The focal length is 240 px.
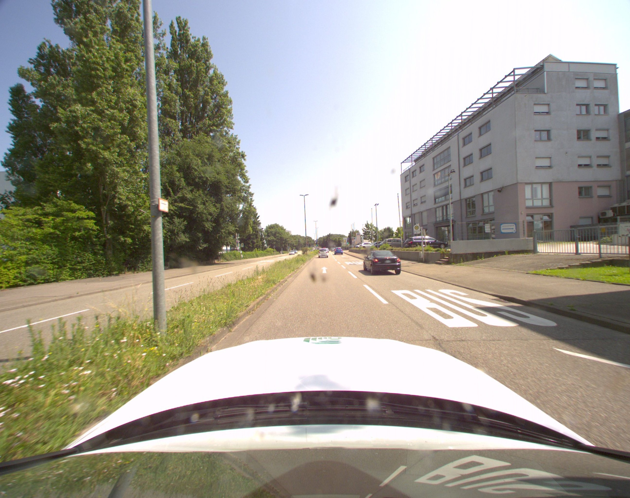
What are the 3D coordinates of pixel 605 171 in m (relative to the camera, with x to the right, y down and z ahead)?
(31.78, -8.35, 26.19)

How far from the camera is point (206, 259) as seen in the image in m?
31.2

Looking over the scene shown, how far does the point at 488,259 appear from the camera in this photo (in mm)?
15686

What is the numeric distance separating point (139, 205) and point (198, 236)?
759 cm

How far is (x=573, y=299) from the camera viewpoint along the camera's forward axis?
5.76 metres

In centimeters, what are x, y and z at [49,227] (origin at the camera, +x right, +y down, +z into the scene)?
(-1575, -113, 1375)

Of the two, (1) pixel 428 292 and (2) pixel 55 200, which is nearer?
(1) pixel 428 292

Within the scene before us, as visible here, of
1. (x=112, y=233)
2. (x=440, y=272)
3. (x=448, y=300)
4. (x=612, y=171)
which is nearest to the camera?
(x=448, y=300)

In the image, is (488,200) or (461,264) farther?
(488,200)

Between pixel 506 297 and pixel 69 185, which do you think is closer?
pixel 506 297

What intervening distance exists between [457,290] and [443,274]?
4050 mm

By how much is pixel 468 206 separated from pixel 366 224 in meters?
45.5

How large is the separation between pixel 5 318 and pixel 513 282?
52.4ft

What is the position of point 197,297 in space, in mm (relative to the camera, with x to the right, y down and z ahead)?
(-3249, 1319, 6265)

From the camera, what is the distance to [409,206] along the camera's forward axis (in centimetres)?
5278

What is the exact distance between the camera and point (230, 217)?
32859 millimetres

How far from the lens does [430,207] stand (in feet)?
139

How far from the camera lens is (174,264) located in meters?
25.1

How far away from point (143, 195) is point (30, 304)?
13238 mm

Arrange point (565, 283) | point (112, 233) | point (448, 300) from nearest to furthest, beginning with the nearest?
1. point (448, 300)
2. point (565, 283)
3. point (112, 233)

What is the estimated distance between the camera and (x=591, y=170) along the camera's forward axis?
1024 inches

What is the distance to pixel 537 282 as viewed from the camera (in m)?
8.12

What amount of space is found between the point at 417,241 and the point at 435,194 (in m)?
19.8
